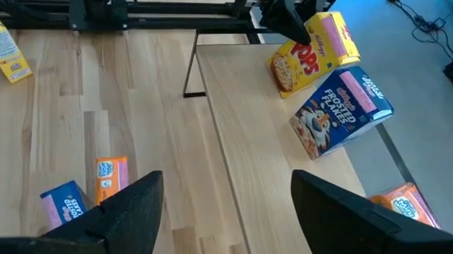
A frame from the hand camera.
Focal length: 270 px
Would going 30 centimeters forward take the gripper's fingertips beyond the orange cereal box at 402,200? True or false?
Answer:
True.
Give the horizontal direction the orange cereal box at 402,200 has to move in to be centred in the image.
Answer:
Left.
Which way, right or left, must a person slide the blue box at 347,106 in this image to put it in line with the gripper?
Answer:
Left.
